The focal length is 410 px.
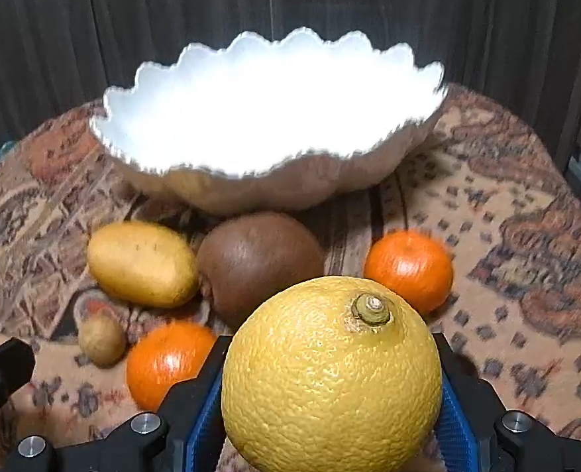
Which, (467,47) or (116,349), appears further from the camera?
(467,47)

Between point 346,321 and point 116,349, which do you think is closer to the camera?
point 346,321

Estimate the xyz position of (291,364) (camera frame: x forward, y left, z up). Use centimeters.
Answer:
(7.3, 0.0, -2.3)

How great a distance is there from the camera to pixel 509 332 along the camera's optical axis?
0.18 meters

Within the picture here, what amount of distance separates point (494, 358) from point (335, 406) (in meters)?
0.14

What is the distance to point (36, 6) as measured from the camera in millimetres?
710

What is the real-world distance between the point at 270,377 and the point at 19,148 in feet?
1.59

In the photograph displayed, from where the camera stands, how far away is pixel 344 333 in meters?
0.07

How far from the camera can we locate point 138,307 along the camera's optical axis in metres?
0.22

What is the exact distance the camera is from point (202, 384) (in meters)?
0.09

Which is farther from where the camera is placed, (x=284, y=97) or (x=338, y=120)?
(x=284, y=97)

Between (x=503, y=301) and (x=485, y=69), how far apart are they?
2.325 feet

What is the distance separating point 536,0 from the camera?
46.4cm

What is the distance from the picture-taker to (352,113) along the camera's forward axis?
0.37 metres

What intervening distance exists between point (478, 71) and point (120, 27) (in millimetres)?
772

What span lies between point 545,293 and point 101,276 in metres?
0.25

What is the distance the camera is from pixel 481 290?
0.21 meters

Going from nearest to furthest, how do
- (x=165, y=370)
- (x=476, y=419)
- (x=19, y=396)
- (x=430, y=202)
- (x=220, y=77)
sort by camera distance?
(x=476, y=419) → (x=165, y=370) → (x=19, y=396) → (x=430, y=202) → (x=220, y=77)

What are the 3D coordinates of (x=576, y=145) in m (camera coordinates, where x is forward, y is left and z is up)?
(0.428, -0.369, 0.119)

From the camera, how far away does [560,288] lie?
0.20 metres

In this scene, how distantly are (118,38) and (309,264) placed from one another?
2.703ft

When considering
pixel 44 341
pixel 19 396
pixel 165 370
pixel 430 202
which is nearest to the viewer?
pixel 165 370

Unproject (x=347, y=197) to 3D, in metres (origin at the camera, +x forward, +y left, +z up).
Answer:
(0.288, -0.040, 0.027)
